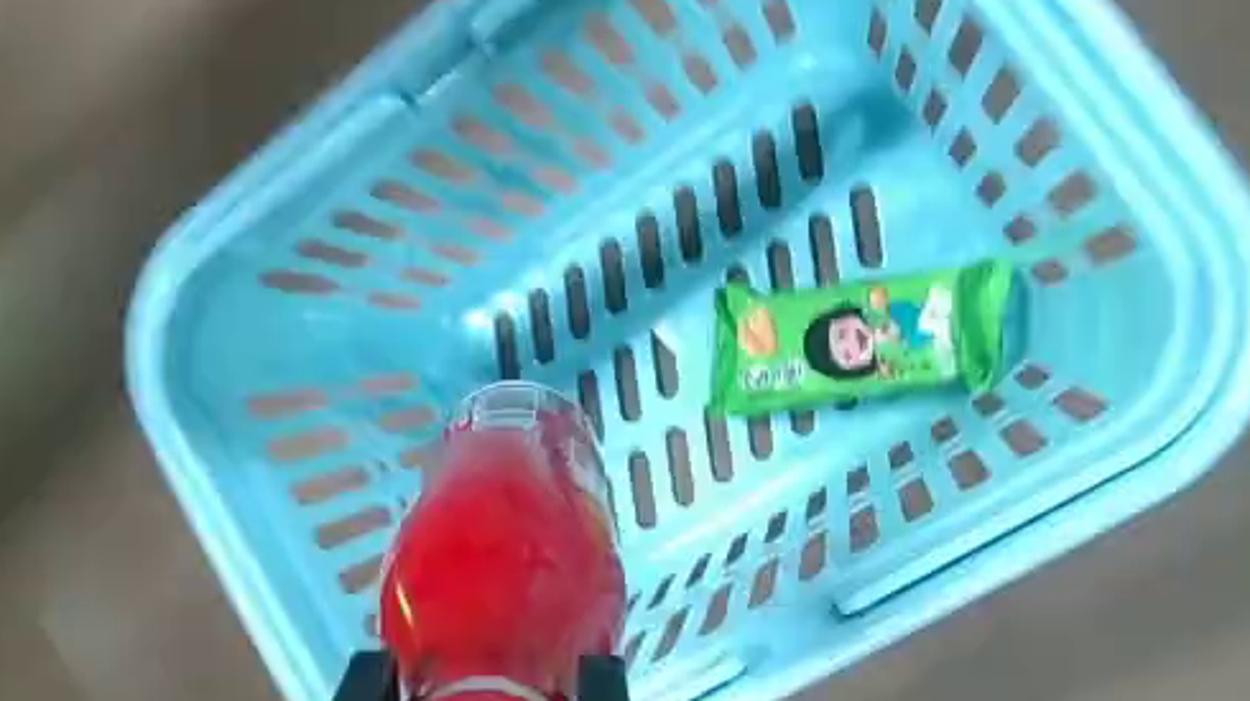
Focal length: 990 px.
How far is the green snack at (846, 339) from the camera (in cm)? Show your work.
Actual size ≈ 11.7 cm
Opposite edges: (715, 351), (1003, 326)
Size in pixels = sqrt((1003 - 715)^2 + (351 - 326)^2) = 289 px
Distance = focal length * actual size / size in pixels = 990 * 11.7 / 289 = 40.1 cm
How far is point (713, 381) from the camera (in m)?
0.443
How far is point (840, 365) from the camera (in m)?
0.415
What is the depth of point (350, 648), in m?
0.353
